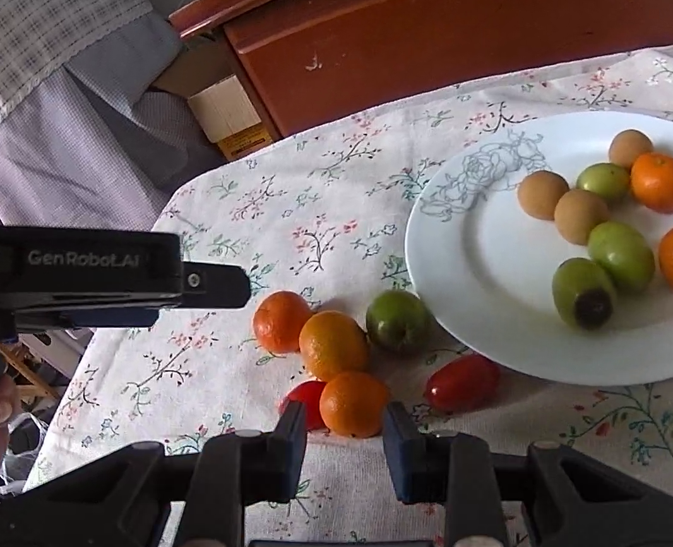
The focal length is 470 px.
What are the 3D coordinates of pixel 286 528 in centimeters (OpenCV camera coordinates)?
(-2.1, 10.6, 17.6)

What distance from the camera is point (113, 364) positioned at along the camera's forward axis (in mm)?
313

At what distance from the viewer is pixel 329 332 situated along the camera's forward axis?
208 mm

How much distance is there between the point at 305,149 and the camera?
416 mm

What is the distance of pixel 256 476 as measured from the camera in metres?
0.092

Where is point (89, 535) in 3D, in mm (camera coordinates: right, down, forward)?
(-35, 36, 52)

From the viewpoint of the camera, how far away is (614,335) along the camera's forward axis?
16.7 cm

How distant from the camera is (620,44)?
0.999 ft

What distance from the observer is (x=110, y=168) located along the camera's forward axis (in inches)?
21.21

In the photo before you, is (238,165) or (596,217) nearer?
(596,217)

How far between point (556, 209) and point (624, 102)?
0.164 meters

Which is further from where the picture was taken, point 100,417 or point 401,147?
point 401,147

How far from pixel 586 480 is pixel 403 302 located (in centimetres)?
14.2

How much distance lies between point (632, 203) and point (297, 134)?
0.303 metres

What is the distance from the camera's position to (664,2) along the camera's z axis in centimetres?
26.4

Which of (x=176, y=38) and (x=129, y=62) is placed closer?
(x=129, y=62)

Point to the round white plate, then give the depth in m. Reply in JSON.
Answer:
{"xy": [479, 282], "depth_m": 0.220}

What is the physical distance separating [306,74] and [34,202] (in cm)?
42.8
